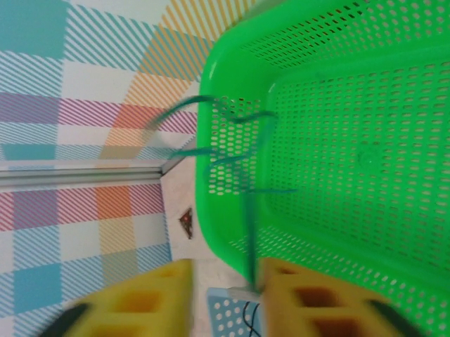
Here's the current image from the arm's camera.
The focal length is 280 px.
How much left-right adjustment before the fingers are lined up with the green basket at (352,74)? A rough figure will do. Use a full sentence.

With respect to the gripper tips, the lateral displacement of the green basket is 133 millimetres to the right.

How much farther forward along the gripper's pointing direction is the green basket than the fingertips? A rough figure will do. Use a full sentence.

The axial distance from the jaws to the green basket is 231 millimetres.

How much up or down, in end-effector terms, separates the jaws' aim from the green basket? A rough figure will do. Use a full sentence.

Seen from the wrist camera, the green basket sits off the gripper axis vertically, at 36 millimetres up.

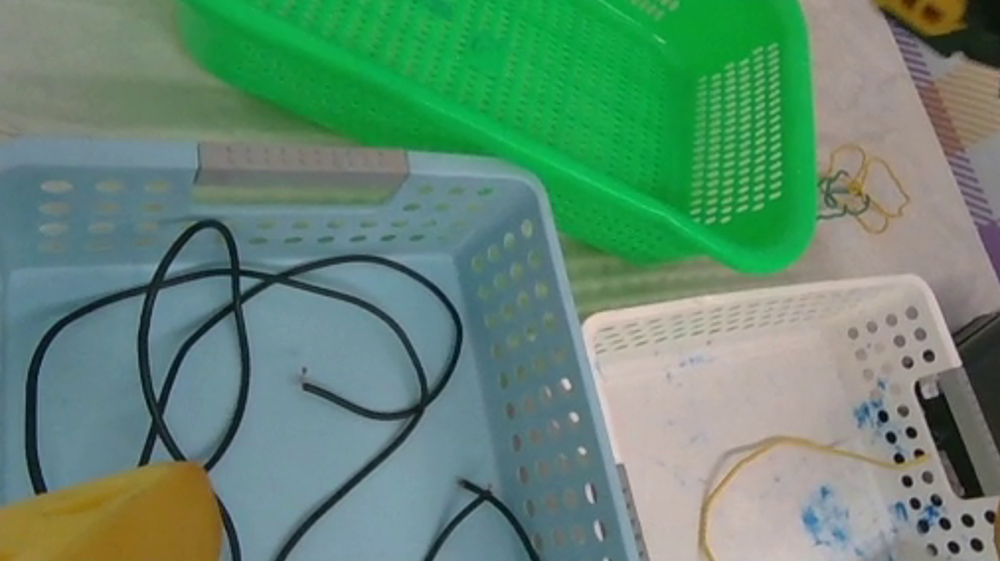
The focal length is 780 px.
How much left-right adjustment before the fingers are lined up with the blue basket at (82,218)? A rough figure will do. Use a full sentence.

With respect to the gripper tips, the lateral displacement of the blue basket is 184 millimetres to the left.

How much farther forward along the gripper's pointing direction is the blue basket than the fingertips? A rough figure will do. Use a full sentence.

The axial distance from the jaws to the blue basket is 176 millimetres.

